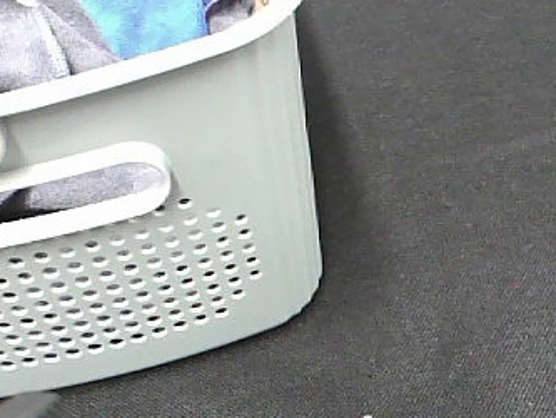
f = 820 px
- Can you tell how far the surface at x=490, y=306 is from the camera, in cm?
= 41.9
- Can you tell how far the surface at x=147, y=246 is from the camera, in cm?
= 34.4
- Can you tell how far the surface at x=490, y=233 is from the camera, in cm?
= 45.2
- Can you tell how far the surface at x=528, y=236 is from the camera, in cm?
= 44.6
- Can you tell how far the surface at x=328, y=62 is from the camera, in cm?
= 57.2
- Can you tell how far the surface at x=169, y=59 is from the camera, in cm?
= 27.4
